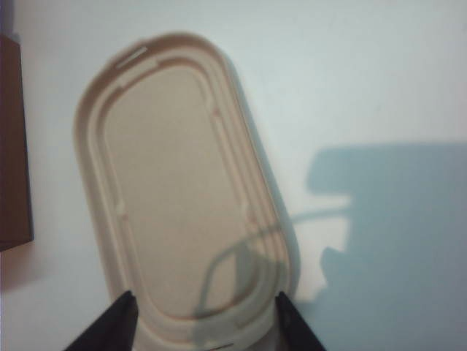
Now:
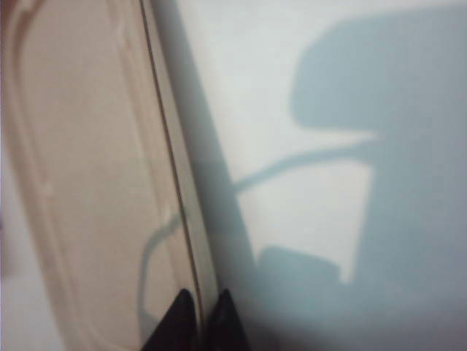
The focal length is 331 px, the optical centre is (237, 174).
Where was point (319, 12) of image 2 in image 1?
[302, 98]
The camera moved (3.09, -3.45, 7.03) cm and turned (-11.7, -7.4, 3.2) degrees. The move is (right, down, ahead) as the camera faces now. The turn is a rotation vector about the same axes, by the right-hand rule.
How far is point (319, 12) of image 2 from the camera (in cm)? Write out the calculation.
Match in image 1: (302, 98)
Lens distortion: small
Corrected for the turn = (302, 98) rotated by (11.7, 7.4, -3.2) degrees = (348, 13)
Parallax in x = 348 - 319 = 29 px
Pixels from centre = 348 - 237 = 111 px
Depth = (focal length × move right - pixels from centre × move ahead) / parallax = (331 × 3.09 - 111 × 7.03) / 29 = (1022.79 - 780.33) / 29 = 242.46 / 29 = 8.4 cm
